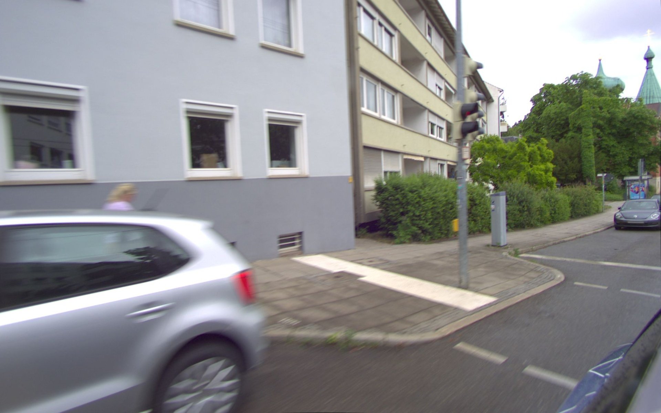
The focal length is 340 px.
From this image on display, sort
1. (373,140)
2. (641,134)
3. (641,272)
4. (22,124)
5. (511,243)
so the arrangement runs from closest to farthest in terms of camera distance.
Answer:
(641,272) < (22,124) < (511,243) < (373,140) < (641,134)

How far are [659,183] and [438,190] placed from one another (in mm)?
60313

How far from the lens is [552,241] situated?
1215 cm

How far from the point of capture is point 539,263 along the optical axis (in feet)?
25.3

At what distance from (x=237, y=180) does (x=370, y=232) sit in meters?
7.62

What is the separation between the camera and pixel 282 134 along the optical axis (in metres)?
11.0

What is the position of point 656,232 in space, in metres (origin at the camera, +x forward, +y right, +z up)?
(15.14, 14.65, -1.27)

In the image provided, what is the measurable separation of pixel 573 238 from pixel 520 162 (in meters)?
11.9

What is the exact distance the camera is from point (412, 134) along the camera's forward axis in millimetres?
17390

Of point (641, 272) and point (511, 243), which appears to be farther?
point (511, 243)

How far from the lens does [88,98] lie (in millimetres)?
5620

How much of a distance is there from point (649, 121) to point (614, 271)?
48.2 m

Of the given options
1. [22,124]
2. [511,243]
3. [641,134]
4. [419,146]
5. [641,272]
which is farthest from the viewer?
[641,134]

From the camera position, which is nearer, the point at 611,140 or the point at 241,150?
the point at 241,150

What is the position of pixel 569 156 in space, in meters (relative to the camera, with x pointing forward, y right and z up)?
(41.00, 29.18, 5.34)

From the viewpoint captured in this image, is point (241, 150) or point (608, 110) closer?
point (241, 150)

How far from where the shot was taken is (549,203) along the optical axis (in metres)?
18.5

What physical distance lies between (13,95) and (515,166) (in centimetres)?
2659

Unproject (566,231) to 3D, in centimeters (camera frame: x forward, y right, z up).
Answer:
(1547, 1088, -124)

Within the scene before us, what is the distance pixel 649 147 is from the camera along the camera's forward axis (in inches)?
1650

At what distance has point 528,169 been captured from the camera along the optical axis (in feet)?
77.5

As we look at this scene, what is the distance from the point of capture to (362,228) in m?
12.4

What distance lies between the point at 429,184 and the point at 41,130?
450 inches
